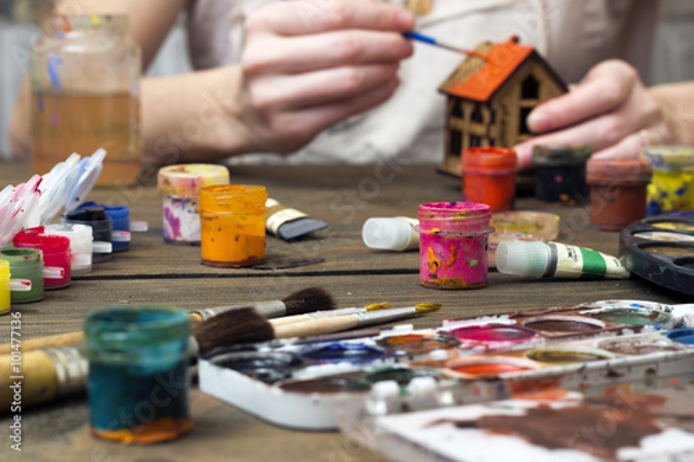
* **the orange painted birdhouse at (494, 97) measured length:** 3.9 inches
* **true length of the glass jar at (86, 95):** 4.3 inches
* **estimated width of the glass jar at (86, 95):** 2.8 inches
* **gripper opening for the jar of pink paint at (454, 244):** 1.2 inches
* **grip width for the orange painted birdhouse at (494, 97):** 2.5 inches
